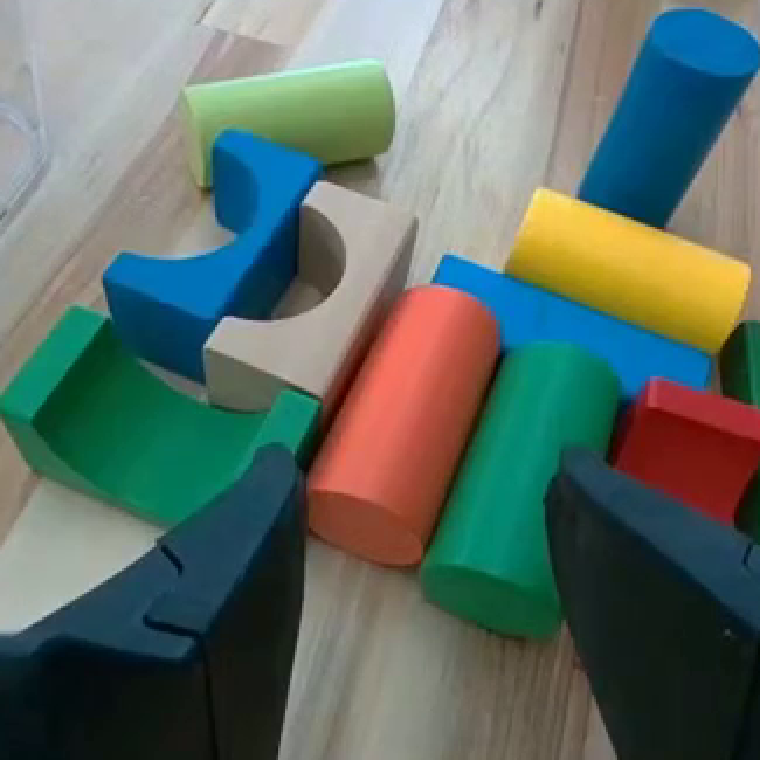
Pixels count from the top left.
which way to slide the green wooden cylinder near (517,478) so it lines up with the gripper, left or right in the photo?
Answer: left
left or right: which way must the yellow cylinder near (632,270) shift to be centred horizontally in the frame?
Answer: left
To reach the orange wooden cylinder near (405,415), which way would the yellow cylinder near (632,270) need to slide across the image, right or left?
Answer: left
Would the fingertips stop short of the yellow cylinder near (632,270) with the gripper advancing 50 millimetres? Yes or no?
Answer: yes
